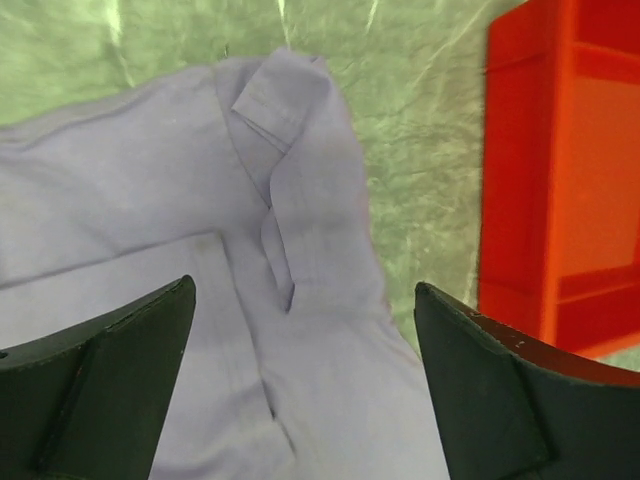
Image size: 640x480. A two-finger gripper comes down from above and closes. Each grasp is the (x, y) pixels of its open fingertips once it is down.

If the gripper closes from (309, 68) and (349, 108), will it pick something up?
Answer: No

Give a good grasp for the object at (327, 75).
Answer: [[316, 115], [359, 96]]

